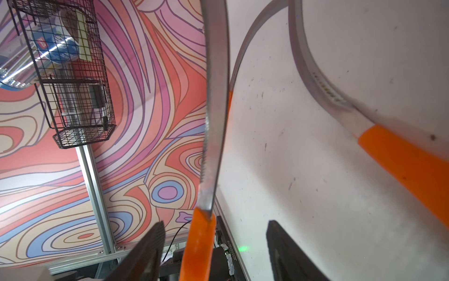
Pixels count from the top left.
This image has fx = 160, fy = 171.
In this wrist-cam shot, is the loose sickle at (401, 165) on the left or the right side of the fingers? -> right
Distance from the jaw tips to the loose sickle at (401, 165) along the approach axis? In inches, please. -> 0.3 inches
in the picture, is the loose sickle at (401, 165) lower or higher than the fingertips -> higher
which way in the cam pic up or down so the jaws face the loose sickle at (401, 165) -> up
